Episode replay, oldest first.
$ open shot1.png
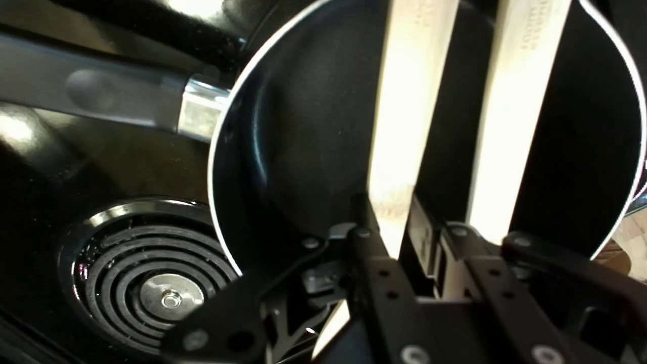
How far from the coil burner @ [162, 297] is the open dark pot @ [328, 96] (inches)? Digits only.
8.7
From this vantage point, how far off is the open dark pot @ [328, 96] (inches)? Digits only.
9.6
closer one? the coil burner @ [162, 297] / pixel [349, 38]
pixel [349, 38]
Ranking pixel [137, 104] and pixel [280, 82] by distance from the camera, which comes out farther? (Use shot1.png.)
pixel [280, 82]
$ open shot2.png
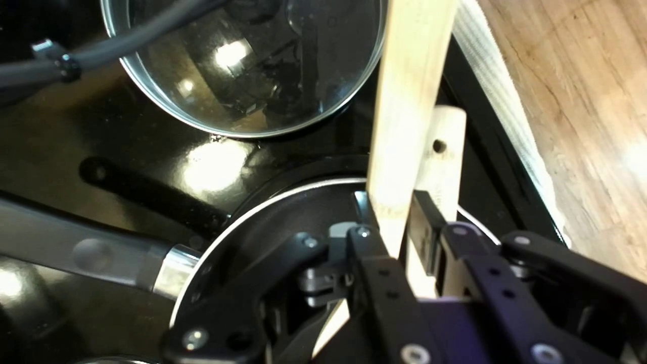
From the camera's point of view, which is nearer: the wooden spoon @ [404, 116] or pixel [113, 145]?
wooden spoon @ [404, 116]
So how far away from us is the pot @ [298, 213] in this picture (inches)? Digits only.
11.3
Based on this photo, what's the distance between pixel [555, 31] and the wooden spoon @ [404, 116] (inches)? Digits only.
53.0
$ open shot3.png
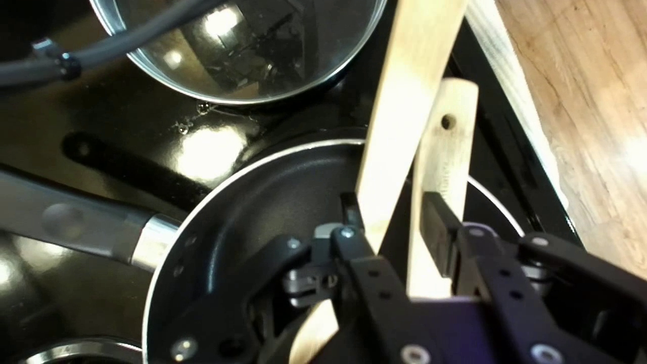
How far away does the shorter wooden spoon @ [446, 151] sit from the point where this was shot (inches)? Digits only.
6.7
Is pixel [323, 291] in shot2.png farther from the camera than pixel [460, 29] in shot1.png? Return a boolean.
False
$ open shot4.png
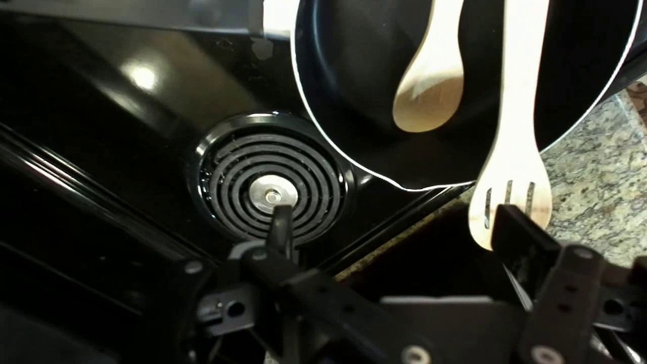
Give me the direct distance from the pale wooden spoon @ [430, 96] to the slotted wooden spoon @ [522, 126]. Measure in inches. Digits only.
3.3
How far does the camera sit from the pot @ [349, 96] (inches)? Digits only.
13.0
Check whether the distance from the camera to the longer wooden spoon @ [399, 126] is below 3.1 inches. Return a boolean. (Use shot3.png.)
False
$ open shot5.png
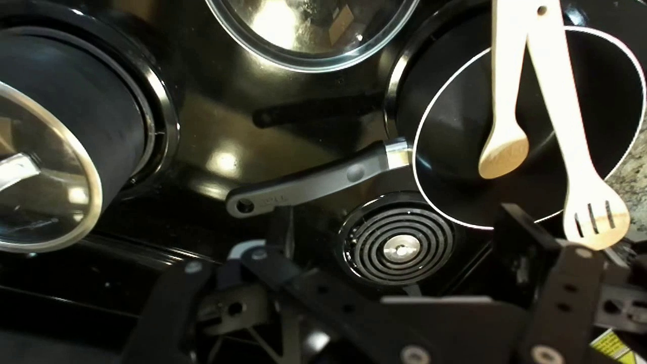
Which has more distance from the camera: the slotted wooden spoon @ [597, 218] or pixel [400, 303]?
slotted wooden spoon @ [597, 218]
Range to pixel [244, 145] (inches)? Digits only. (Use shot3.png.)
11.2
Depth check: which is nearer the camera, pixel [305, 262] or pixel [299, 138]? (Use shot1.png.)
pixel [305, 262]
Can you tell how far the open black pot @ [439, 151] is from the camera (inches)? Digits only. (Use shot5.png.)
17.2
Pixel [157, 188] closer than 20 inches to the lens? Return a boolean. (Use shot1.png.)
True
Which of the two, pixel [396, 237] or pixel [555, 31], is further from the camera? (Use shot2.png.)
pixel [555, 31]
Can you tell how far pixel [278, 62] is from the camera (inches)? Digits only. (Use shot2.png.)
11.1
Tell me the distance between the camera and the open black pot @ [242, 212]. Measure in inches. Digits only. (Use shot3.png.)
10.2
